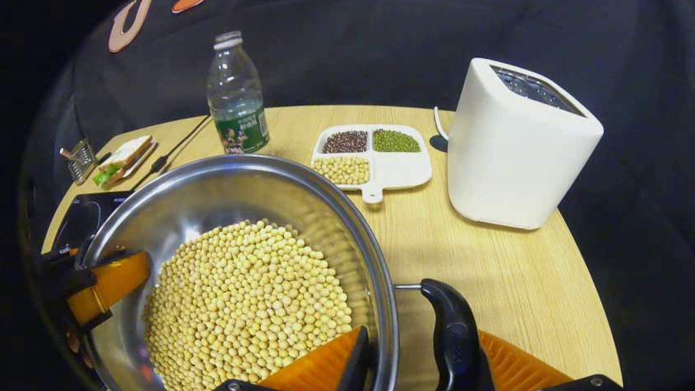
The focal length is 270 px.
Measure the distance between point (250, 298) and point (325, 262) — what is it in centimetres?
6.7

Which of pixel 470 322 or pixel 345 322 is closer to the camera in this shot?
pixel 470 322

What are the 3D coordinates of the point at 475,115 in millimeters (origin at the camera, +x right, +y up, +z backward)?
(115, 91, -231)

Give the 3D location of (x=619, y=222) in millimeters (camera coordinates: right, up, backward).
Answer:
(704, -42, -451)

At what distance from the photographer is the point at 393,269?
0.233 meters

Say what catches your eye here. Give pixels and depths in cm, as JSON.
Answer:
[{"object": "pot", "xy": [235, 178], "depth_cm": 21.4}, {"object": "white toaster", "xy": [521, 144], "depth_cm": 19.8}]

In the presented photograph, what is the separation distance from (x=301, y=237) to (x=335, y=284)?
0.054 metres

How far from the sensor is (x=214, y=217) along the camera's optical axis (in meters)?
0.232

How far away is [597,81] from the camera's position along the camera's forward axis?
1.379 ft

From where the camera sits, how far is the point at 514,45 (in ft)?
1.437

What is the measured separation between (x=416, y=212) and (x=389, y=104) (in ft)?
1.341

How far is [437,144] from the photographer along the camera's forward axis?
404 millimetres

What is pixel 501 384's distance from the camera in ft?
0.193

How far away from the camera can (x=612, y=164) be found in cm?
46.9

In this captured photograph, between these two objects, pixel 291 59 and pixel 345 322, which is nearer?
pixel 345 322

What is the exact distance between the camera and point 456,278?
21.8 centimetres

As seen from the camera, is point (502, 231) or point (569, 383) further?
point (502, 231)

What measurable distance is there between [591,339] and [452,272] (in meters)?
0.164
